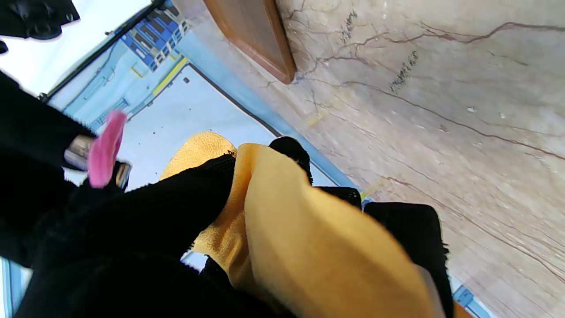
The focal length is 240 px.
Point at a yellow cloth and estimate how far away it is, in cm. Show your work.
Location: (303, 252)
Endpoints: (225, 205), (430, 300)
Apparent size = √((430 − 225)² + (300 − 205)²) = 226 px
Real size ≈ 6.4 cm
Distance from the camera = focal length × real size ÷ apparent size = 240 × 6.4 ÷ 226 = 6.8 cm
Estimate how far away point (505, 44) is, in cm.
10.6
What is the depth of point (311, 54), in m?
0.259
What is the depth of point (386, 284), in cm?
6.2
